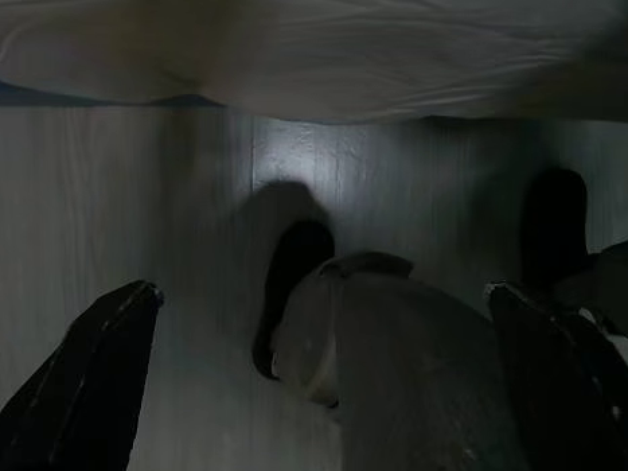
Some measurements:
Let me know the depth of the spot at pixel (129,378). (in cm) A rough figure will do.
About 9 centimeters
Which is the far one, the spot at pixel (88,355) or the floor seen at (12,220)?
The floor seen at (12,220)
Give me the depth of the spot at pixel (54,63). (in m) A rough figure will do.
About 0.25 meters
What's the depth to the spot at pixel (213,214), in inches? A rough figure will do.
About 24 inches
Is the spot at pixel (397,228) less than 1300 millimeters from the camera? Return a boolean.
True
